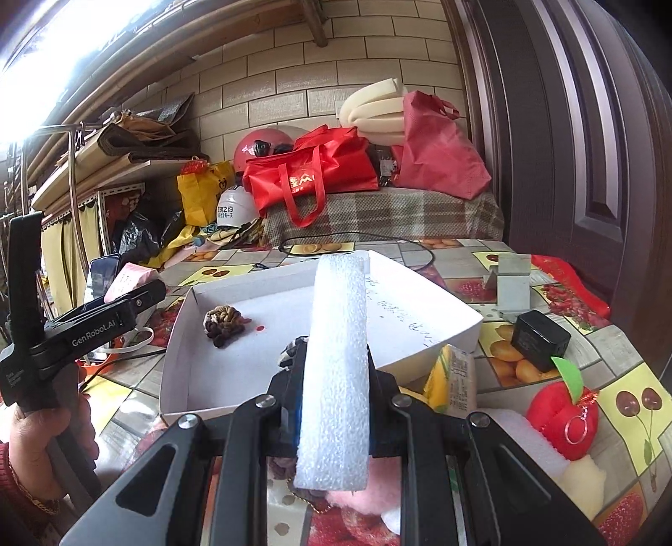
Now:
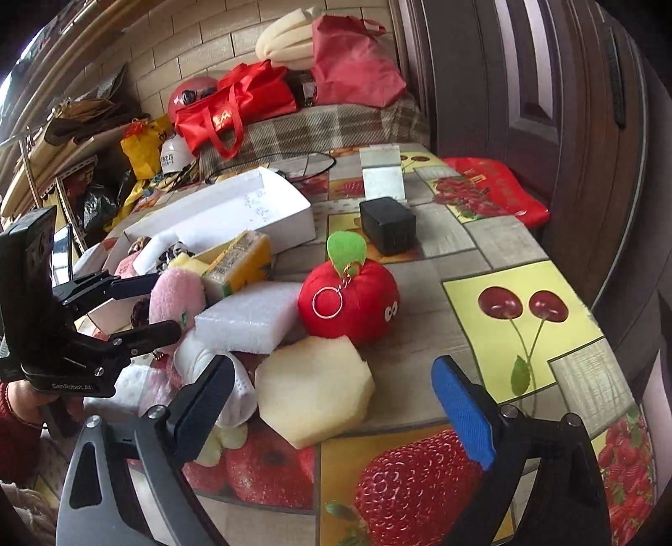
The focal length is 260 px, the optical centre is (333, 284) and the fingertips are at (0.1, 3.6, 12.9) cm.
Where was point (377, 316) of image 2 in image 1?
[595, 433]
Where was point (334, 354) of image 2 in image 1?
[582, 471]
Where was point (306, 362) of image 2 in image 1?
[579, 483]
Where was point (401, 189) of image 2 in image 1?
[527, 299]
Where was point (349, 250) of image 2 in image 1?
[574, 379]
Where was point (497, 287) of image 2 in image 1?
[623, 391]
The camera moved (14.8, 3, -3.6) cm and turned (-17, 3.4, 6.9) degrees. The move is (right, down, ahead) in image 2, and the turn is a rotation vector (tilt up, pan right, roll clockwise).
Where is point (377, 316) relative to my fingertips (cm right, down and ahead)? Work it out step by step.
Match in image 1: (595, 433)
Lens distortion: too large to triangulate
Estimated depth ≈ 14.5 cm
Right of the camera = (x - centre x) * depth / focal length = (377 - 333) * 14.5 / 260 = 2.5 cm
Down from the camera = (y - centre y) * depth / focal length = (316 - 284) * 14.5 / 260 = 1.8 cm
Offset = (right, down, depth) - fingertips = (2.5, 1.8, 14.5) - (0.1, 3.6, 12.9) = (2.4, -1.8, 1.6) cm
If I closed now, would that point be between the fingertips? no
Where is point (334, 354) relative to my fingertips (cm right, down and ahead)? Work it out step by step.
Match in image 1: (582, 471)
Lens distortion: too large to triangulate
Estimated depth ≈ 13.3 cm
Right of the camera = (x - centre x) * depth / focal length = (334 - 333) * 13.3 / 260 = 0.1 cm
Down from the camera = (y - centre y) * depth / focal length = (354 - 284) * 13.3 / 260 = 3.6 cm
Offset = (right, down, depth) - fingertips = (0.1, 3.6, 13.3) - (0.1, 3.6, 12.9) = (0.0, 0.0, 0.4) cm
If I closed now, would that point be between the fingertips? yes
